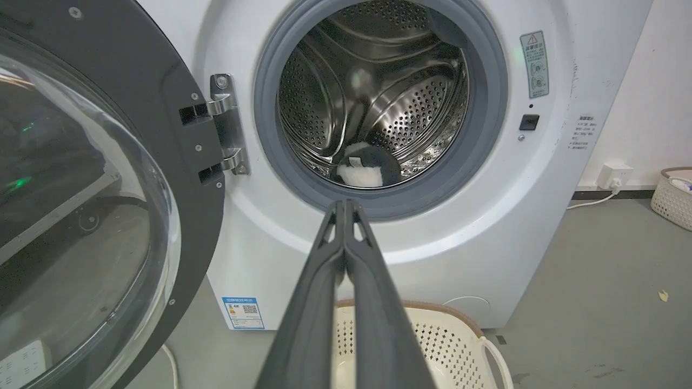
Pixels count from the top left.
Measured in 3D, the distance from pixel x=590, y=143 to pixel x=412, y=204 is 258 mm.
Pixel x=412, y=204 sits 427 mm from the camera.
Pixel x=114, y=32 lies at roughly 214 mm from the camera.
